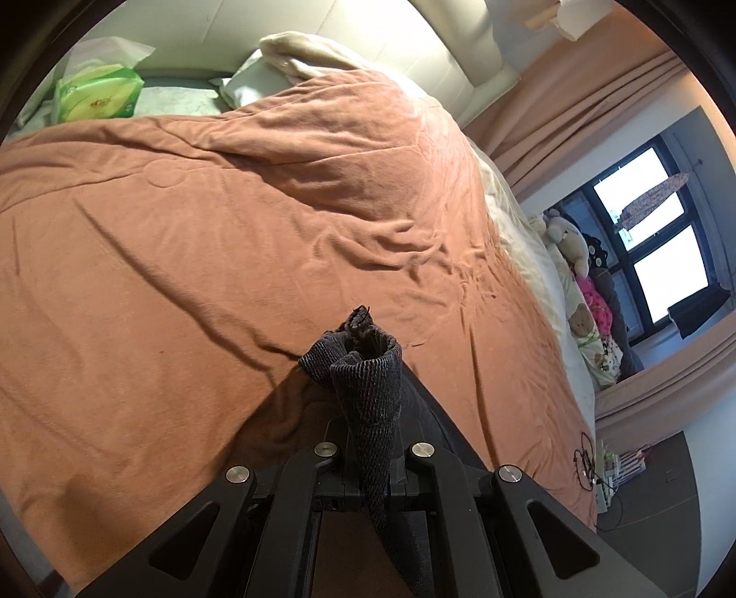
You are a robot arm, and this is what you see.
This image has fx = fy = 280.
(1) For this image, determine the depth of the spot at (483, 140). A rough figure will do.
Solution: The distance between the camera and the spot at (483, 140) comes out to 117 centimeters.
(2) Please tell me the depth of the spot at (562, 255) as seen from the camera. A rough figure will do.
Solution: The distance between the camera and the spot at (562, 255) comes out to 125 centimeters.
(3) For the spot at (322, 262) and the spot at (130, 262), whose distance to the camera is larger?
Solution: In terms of distance to the camera, between the spot at (322, 262) and the spot at (130, 262) the larger belongs to the spot at (322, 262).
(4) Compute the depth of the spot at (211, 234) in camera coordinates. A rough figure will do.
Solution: The spot at (211, 234) has a depth from the camera of 23 centimeters.
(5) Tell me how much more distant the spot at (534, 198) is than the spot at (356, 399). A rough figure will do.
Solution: The spot at (534, 198) sits deeper in the scene than the spot at (356, 399), by 113 centimeters.
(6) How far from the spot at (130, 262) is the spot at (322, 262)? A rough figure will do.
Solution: Taking depth into account, the spot at (322, 262) and the spot at (130, 262) are 20 centimeters apart.
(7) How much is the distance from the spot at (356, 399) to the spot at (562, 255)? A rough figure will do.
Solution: From the spot at (356, 399) to the spot at (562, 255) it is 163 centimeters.
